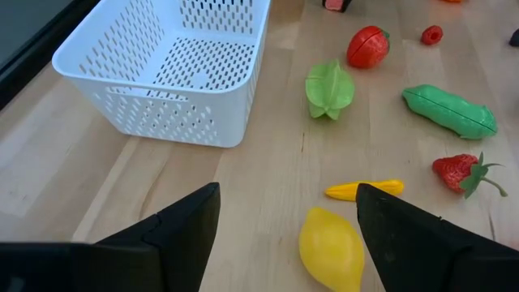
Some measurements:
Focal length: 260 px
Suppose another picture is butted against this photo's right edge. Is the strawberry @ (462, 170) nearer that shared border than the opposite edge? yes
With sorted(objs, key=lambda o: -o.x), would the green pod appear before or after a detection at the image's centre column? before
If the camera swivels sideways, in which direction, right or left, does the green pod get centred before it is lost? right
